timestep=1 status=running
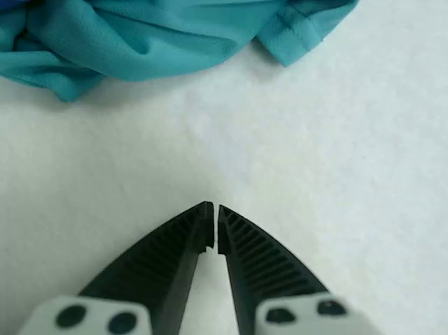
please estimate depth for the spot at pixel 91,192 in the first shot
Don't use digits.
fourteen centimetres
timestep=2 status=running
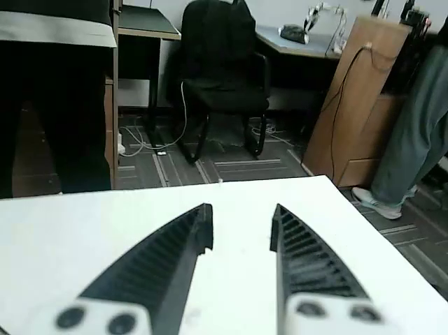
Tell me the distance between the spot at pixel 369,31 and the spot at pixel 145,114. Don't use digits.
one hundred forty-two centimetres
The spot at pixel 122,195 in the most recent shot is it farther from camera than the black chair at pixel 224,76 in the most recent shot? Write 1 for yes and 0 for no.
0
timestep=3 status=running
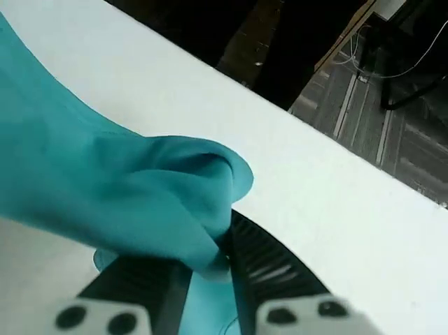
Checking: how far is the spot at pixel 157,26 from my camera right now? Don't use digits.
one hundred thirty-nine centimetres
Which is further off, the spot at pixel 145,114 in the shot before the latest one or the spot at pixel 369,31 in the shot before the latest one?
the spot at pixel 145,114 in the shot before the latest one
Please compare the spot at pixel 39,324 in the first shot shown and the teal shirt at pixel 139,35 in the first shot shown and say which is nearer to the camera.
the spot at pixel 39,324 in the first shot shown
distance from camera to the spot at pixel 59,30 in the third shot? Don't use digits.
thirty-nine centimetres
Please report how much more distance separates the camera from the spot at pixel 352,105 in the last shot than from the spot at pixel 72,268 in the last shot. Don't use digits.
one hundred twenty centimetres
